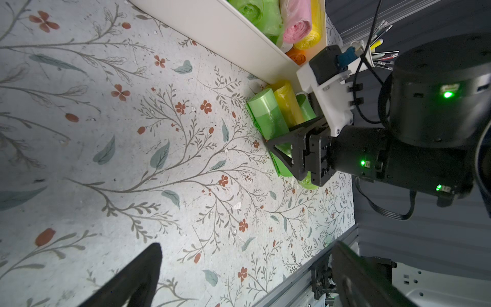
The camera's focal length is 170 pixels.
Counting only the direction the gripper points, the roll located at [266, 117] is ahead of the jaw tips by 20 cm.
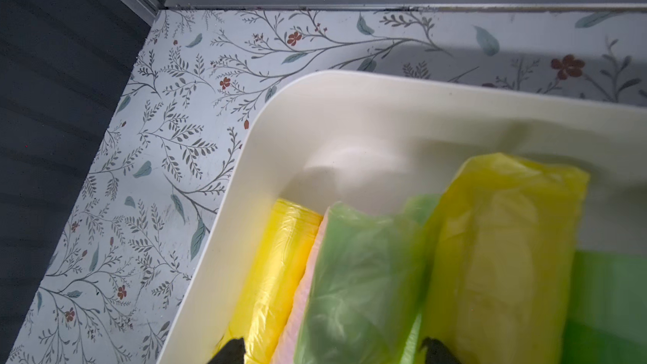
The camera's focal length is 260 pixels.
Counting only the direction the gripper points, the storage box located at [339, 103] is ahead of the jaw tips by 11 cm.
